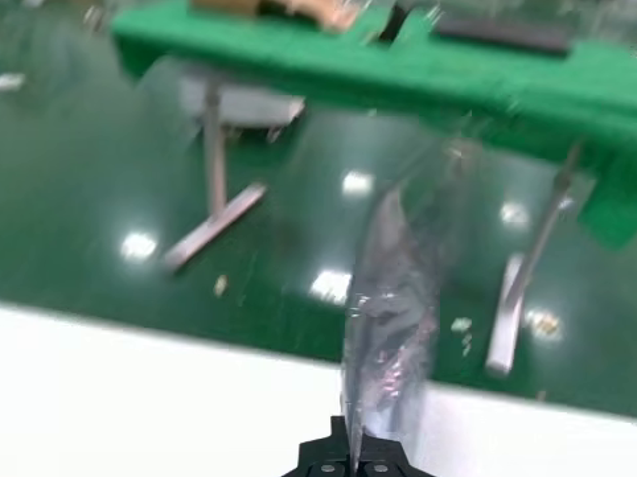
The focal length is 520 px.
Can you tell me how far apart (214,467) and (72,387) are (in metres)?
0.131

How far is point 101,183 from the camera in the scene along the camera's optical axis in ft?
6.639

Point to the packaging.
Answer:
(390, 309)

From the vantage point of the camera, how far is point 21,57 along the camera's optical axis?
3105 millimetres

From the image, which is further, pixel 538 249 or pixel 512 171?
pixel 512 171

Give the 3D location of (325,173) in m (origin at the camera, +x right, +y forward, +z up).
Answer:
(0.030, 2.153, 0.268)

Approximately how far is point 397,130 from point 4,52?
2466 millimetres

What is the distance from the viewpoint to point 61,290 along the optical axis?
1531 millimetres

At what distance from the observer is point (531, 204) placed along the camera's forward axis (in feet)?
6.821

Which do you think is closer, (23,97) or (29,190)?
(29,190)

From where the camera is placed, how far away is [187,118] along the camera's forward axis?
2555mm

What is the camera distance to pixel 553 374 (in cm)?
139.8

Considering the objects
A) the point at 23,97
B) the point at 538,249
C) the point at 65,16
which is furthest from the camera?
the point at 65,16

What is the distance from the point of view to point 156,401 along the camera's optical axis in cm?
39.4

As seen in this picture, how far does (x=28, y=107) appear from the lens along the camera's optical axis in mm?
2546

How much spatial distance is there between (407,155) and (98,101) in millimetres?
1612

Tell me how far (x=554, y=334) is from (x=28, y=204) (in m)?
1.833

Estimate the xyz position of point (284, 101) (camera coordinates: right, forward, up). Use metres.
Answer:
(-0.145, 2.237, 0.592)
